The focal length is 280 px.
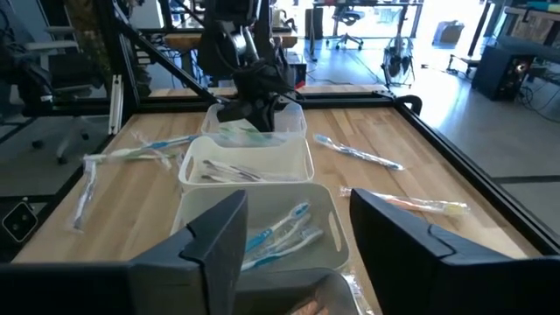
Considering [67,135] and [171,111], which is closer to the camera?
[171,111]

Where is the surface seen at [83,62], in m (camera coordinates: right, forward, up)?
(-1.325, 1.923, 0.627)

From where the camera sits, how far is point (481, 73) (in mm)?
3151

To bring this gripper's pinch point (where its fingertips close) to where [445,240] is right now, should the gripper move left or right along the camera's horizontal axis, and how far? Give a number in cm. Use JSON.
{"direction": "right", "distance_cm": 3.0}

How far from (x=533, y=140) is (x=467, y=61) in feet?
4.990

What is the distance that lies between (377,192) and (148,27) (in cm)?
192.4

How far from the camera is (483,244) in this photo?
407mm

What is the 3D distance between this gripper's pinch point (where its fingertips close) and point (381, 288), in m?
0.038

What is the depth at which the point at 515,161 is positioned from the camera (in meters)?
2.080

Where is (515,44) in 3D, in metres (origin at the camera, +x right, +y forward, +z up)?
(2.490, 2.973, 1.162)

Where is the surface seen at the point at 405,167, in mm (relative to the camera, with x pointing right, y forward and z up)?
(251, 564, -25)

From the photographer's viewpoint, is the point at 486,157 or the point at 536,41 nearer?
the point at 486,157

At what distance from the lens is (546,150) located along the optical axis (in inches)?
86.95

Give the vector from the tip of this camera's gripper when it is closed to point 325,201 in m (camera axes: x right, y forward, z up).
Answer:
(0.051, 0.274, -0.044)

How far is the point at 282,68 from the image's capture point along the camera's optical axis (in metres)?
0.483

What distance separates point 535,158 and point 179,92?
254.9 cm

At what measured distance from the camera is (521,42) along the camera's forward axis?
3.006 metres

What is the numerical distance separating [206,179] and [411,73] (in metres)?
3.554

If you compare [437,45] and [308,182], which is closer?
[308,182]

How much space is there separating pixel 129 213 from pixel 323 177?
1.106 ft

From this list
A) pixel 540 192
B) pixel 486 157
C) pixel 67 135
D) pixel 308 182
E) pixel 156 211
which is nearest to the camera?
pixel 308 182

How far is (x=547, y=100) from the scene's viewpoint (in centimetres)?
277.8

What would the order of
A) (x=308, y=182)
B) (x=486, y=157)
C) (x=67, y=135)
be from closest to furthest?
(x=308, y=182), (x=486, y=157), (x=67, y=135)

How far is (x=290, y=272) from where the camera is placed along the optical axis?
0.953 feet

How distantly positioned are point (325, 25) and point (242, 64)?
4.450m

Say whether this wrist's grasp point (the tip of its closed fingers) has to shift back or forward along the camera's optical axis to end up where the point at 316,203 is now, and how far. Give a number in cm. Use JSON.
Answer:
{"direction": "forward", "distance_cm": 28.4}

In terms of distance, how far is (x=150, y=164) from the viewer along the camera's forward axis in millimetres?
568
